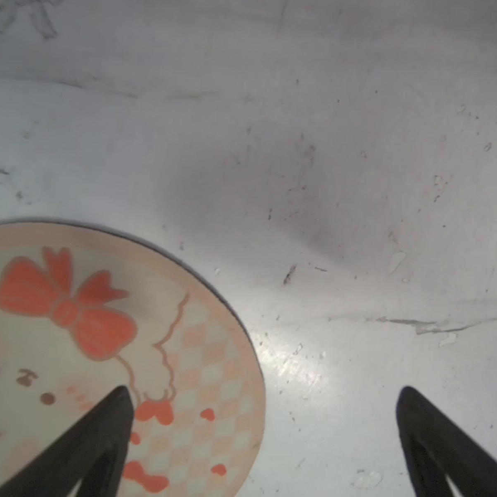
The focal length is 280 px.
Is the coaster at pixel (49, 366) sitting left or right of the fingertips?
left

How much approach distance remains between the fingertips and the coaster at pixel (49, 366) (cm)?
2.3 cm

